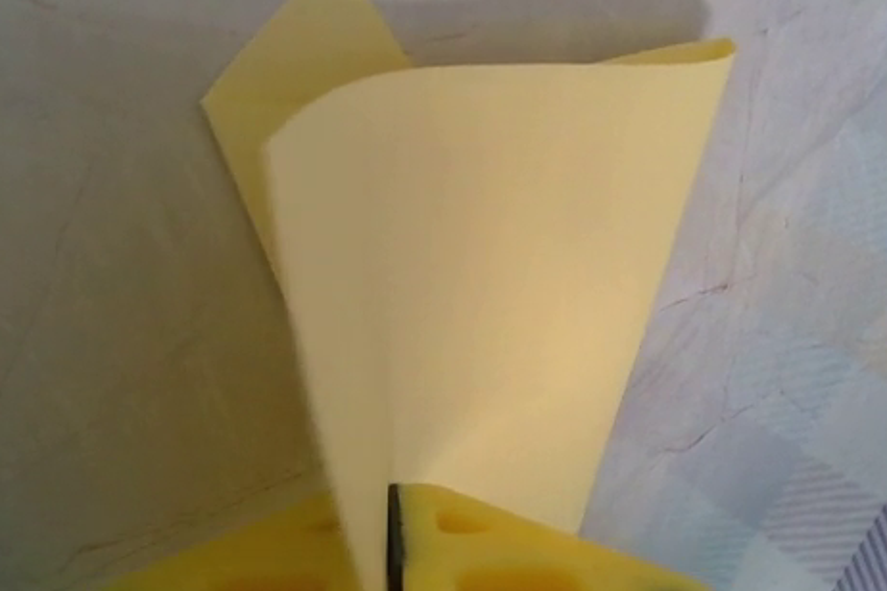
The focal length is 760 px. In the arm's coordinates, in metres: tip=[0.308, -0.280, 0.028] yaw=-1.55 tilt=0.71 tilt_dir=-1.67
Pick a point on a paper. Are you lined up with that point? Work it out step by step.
Paper: pixel (477, 219)
Where the gripper would land if lowered vertically: (338, 474)
Offset right in the picture: about 0.021 m
Offset up in the picture: about 0.032 m
Picture right, in the arm's axes = (cos(yaw), sin(yaw)) = (cos(-1.55), sin(-1.55)) = (0.021, -1.000)
Picture up, in the arm's axes = (-sin(yaw), cos(yaw)) = (1.000, 0.021)
Move = offset right * picture right + offset up * picture up = 0.021 * (0.021, -1.000) + 0.032 * (1.000, 0.021) = (0.032, -0.020) m
Target = tip + move = (0.308, -0.280) + (0.032, -0.020) = (0.340, -0.300) m
Distance to move = sqrt(0.032^2 + (-0.020)^2) = 0.038 m
Lined up (within 0.02 m)? 0.038 >= 0.02, so no
